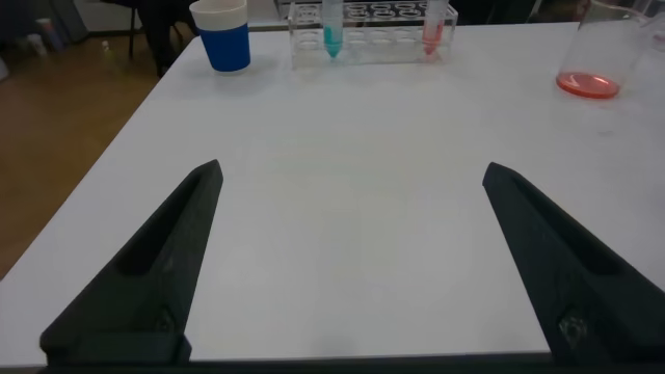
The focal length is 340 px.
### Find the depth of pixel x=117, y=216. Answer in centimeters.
29.9 centimeters

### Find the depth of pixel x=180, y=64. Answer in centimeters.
52.4 centimeters

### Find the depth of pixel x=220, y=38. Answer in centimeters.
45.0 centimeters

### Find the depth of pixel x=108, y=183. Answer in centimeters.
33.0 centimeters

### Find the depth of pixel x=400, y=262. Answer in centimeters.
25.7 centimeters

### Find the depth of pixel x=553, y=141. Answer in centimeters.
36.2 centimeters

